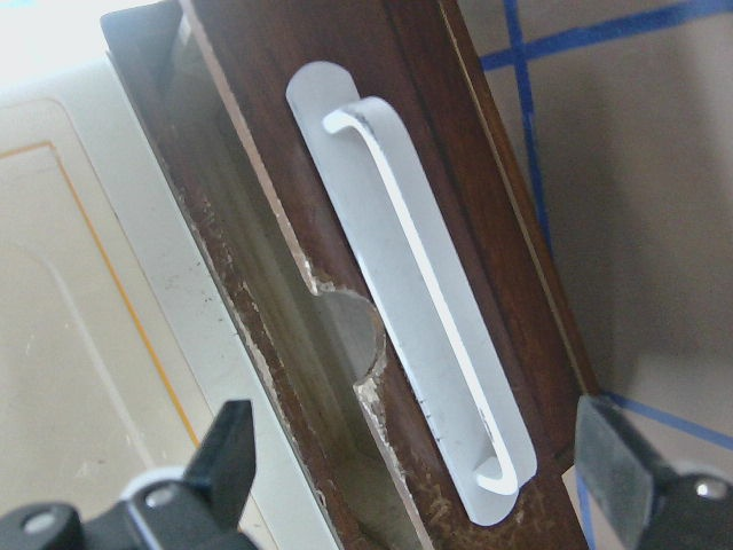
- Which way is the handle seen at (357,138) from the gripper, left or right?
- Left.
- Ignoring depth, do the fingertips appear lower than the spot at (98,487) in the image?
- No.
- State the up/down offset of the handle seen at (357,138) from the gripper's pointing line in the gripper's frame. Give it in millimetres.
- Up: 79 millimeters.
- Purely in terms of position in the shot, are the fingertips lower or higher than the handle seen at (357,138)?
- Lower.
